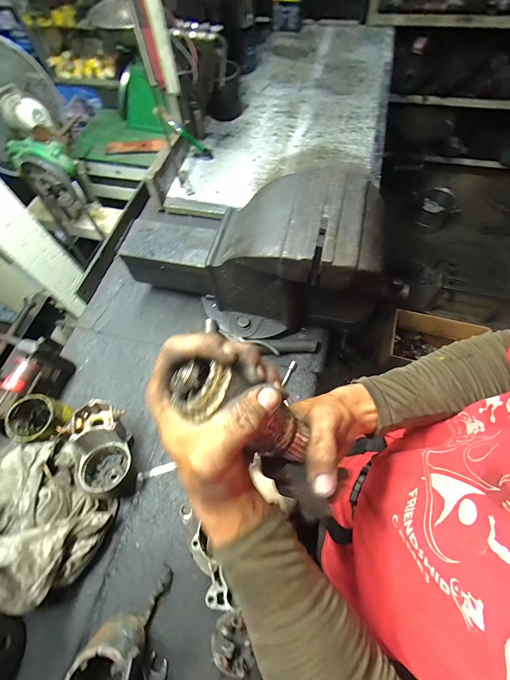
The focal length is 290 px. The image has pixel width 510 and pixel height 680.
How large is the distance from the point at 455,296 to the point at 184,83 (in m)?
1.614

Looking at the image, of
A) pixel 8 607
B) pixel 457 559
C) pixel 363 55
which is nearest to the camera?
pixel 457 559

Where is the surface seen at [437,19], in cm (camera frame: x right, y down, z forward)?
(100.7, -177.1, 165.0)

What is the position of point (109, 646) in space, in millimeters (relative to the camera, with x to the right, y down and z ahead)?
(-187, 393, 358)

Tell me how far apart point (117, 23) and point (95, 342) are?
3.717 ft

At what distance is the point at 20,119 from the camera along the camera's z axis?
1.053 meters

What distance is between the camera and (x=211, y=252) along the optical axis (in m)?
0.538

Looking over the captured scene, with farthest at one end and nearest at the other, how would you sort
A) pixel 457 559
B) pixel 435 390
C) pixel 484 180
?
pixel 484 180
pixel 435 390
pixel 457 559

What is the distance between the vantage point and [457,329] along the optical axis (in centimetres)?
134.3

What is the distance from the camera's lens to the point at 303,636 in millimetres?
210

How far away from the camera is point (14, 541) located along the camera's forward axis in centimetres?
38.2

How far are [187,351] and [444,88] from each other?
255.4cm

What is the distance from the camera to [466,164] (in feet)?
7.096

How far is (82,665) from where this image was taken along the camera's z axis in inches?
13.44

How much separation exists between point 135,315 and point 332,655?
0.677m

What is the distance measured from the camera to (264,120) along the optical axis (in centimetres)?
99.1

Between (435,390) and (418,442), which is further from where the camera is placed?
(418,442)

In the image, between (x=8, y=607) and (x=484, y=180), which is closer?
(x=8, y=607)

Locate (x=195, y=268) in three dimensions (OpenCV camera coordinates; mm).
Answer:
(-118, -141, 569)

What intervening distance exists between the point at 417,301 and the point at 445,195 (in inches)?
32.13

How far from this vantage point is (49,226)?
101.4 cm

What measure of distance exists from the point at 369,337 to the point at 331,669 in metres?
1.423

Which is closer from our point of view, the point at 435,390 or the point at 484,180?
the point at 435,390
